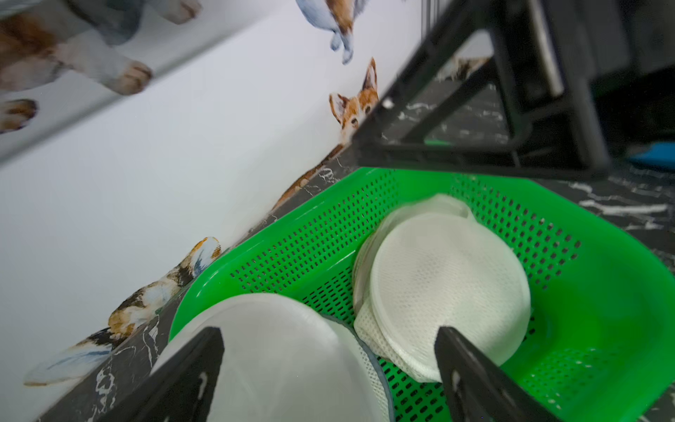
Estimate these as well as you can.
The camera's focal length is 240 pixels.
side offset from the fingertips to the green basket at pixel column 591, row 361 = 18.3 cm to the right
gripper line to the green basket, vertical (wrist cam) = 7.7 cm down
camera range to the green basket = 16.5 cm
